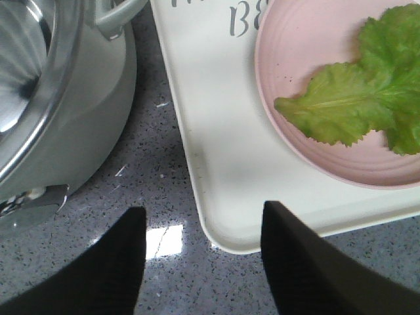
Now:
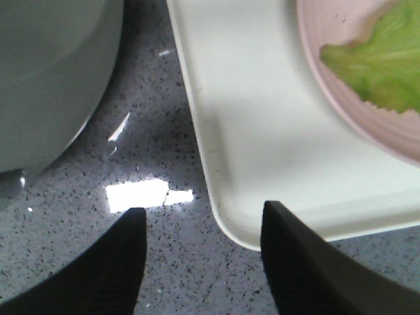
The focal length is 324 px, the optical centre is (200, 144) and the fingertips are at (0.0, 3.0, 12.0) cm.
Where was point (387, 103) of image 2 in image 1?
[323, 138]
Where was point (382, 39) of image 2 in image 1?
[314, 93]
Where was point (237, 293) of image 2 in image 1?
[221, 294]
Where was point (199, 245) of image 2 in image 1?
[190, 254]
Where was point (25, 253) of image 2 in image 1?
[50, 265]
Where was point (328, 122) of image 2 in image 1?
[281, 153]
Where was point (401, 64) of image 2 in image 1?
[331, 110]
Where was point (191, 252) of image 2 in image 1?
[184, 261]
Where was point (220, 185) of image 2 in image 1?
[206, 204]
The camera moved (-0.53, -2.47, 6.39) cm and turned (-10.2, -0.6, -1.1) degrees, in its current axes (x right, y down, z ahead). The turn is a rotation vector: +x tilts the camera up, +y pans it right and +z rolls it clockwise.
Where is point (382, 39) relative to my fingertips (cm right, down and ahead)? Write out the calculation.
Same point in image 1: (314, 93)
Lens distortion: small
Corrected for the turn = (314, 93) rotated by (10.2, 0.6, 1.1) degrees = (325, 34)
Shift in x = 325 − 382 = -57 px
Pixels from centre = 325 − 200 = 125 px
Depth = (focal length × move right − pixels from centre × move ahead) ÷ shift = (324 × (-0.53) − 125 × 6.39) ÷ (-57) = (-171.72 − 798.75) ÷ (-57) = -970.47 ÷ (-57) = 17.0 cm
Right of the camera = (x − centre x) × depth ÷ focal length = (382 − 200) × 17.0 ÷ 324 = 9.5 cm
Down from the camera = (y − centre y) × depth ÷ focal length = (39 − 144) × 17.0 ÷ 324 = -5.5 cm
Offset = (right, down, depth) − fingertips = (9.5, -5.5, 17.0) − (0.0, 3.0, 12.0) = (9.5, -8.5, 5.0) cm
Between the fingers? no
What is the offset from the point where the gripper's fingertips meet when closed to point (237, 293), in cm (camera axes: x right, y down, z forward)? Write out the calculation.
Same point in image 1: (221, 294)
Lens distortion: small
Corrected for the turn = (221, 294) rotated by (10.2, 0.6, 1.1) degrees = (221, 229)
Shift in y = 229 − 293 = -64 px
Pixels from centre = 229 − 144 = 85 px
Depth = (focal length × move down − pixels from centre × move ahead) ÷ shift = (324 × (-2.47) − 85 × 6.39) ÷ (-64) = (-800.28 − 543.15) ÷ (-64) = -1343.43 ÷ (-64) = 21.0 cm
Right of the camera = (x − centre x) × depth ÷ focal length = (237 − 200) × 21.0 ÷ 324 = 2.4 cm
Down from the camera = (y − centre y) × depth ÷ focal length = (293 − 144) × 21.0 ÷ 324 = 9.7 cm
Offset = (right, down, depth) − fingertips = (2.4, 9.7, 21.0) − (0.0, 3.0, 12.0) = (2.4, 6.7, 9.0) cm
Between the fingers? no
